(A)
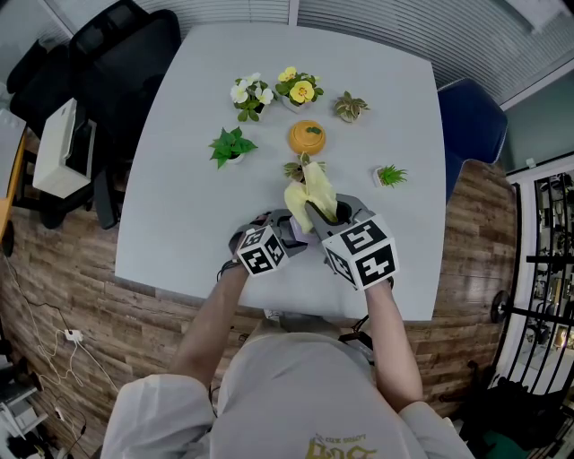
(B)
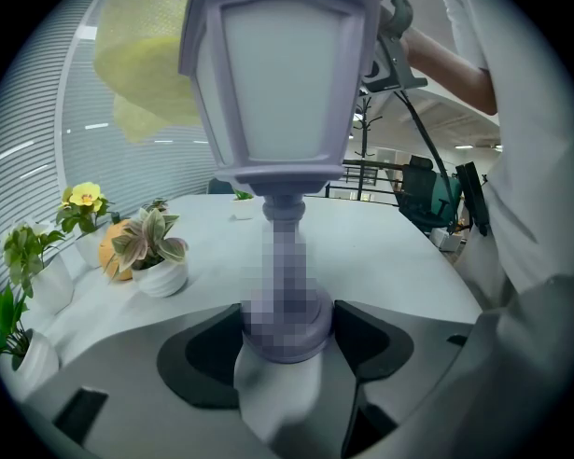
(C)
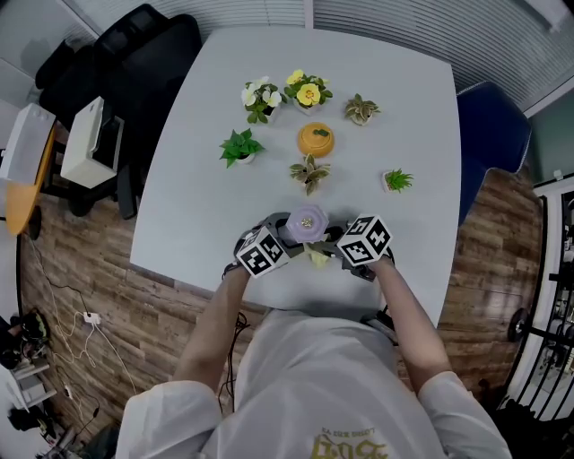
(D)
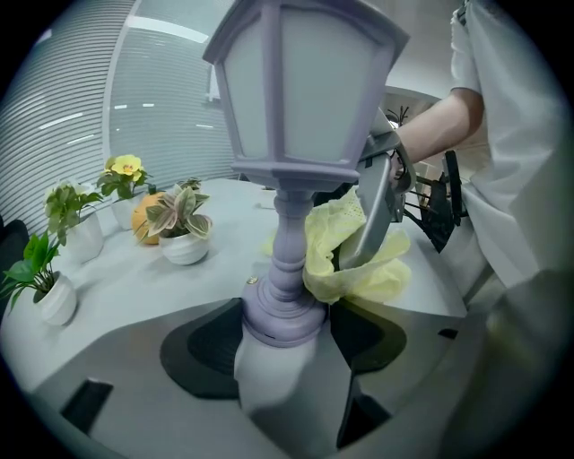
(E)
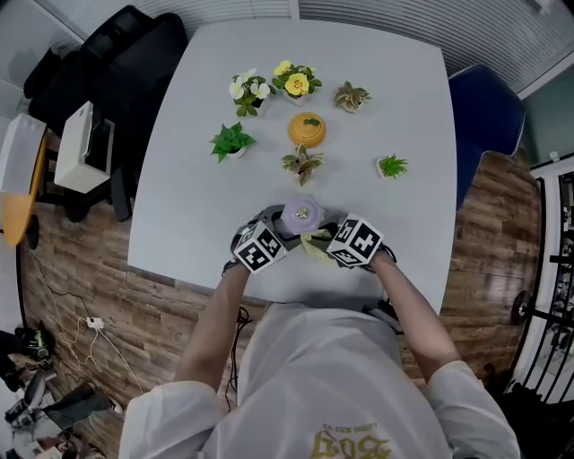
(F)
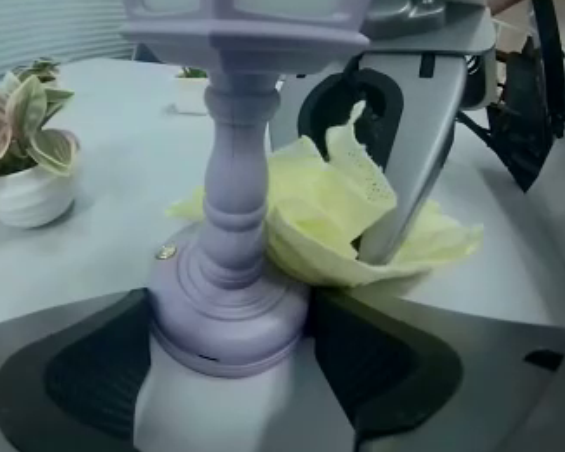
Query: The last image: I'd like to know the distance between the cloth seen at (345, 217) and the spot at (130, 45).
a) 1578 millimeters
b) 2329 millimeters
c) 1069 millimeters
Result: c
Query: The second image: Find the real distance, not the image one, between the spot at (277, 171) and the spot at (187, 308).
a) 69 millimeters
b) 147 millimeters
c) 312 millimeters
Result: b
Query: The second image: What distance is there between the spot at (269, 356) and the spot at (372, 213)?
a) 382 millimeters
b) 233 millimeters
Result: a
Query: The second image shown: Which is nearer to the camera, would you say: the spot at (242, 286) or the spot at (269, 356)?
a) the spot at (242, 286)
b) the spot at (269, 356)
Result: b
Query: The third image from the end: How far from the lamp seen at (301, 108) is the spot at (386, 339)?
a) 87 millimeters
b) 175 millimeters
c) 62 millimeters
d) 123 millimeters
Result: a
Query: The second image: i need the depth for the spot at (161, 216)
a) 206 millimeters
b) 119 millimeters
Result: b
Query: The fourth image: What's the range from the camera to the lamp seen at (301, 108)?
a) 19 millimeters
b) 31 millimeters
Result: b
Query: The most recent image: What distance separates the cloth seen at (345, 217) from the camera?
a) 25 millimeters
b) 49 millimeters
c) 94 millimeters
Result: c
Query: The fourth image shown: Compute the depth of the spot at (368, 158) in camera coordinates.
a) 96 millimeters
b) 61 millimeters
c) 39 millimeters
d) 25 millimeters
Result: a
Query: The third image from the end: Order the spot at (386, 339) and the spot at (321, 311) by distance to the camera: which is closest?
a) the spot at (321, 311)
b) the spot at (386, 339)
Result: b
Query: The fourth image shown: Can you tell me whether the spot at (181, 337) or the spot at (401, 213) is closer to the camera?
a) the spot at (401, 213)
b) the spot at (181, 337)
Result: b
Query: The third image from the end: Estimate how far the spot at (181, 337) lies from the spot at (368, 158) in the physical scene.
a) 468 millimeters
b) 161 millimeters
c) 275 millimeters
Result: b
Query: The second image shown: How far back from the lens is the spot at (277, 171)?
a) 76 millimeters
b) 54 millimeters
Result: b
